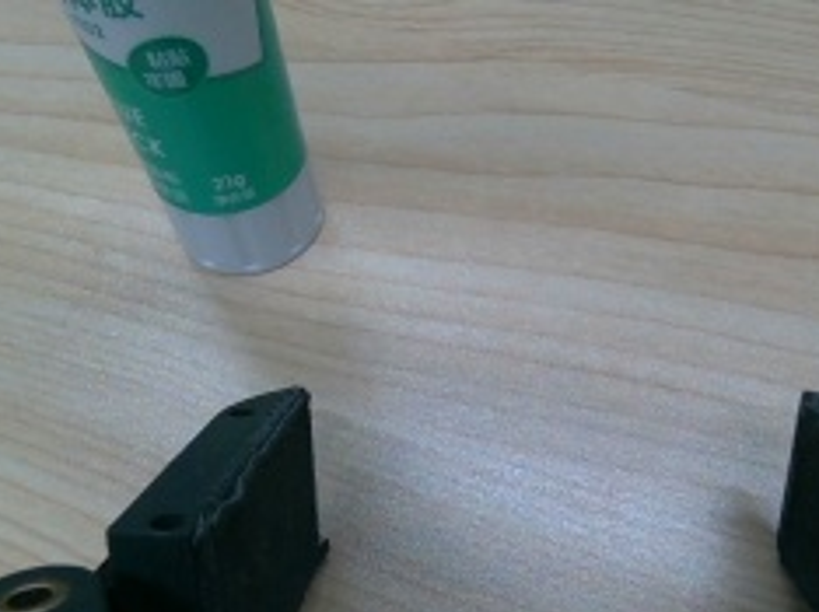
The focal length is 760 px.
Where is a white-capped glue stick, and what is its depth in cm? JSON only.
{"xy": [183, 54], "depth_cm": 9.3}
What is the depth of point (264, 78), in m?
0.102
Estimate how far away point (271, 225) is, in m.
0.120
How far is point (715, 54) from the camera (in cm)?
15.6
